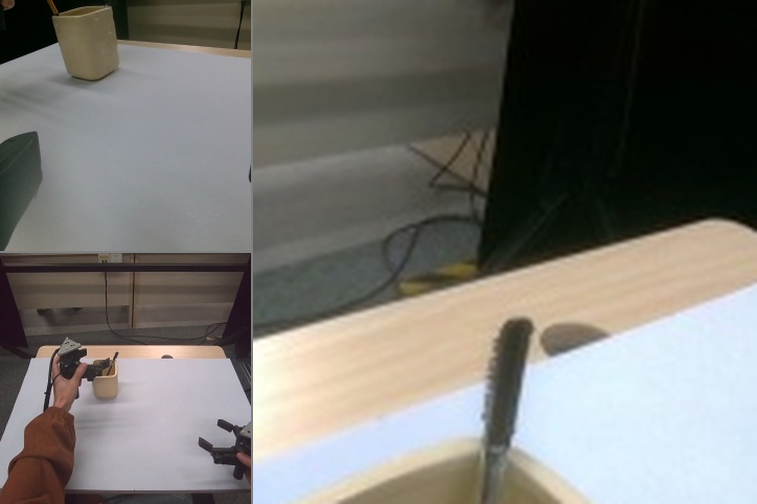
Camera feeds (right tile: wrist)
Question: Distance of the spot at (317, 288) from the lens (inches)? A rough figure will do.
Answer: The camera is 66 in from the spot at (317, 288).

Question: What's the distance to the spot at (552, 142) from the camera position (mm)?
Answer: I'd estimate 1453 mm.

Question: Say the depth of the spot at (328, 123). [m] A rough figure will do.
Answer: It's about 1.59 m away.

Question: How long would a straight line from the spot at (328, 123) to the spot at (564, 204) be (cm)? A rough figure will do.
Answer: Close to 49 cm.

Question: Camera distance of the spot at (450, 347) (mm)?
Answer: Maybe 437 mm.

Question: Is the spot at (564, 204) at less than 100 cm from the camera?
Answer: no

